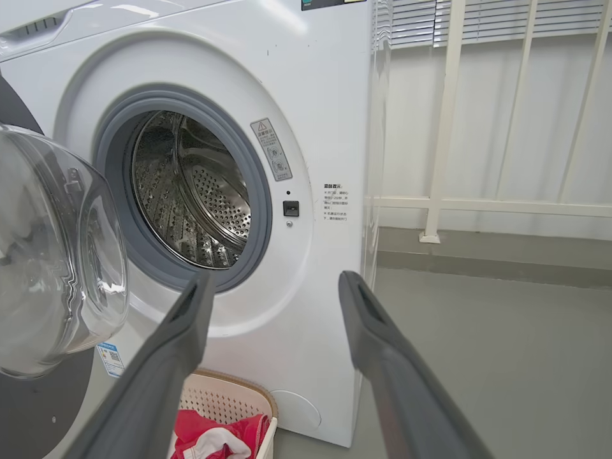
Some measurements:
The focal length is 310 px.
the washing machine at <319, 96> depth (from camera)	0.370 metres
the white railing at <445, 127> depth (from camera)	1.191 metres
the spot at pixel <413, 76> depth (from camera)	1.296 metres
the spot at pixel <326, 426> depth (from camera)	0.548 metres
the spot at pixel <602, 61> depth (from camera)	1.125 metres
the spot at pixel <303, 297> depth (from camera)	0.462 metres
